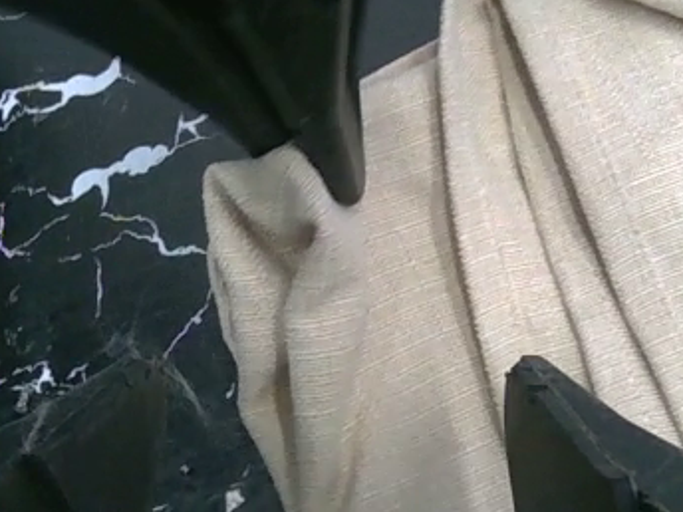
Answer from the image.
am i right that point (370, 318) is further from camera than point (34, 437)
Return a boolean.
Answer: true
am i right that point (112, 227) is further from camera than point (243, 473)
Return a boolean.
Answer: true
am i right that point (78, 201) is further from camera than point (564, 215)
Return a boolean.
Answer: true
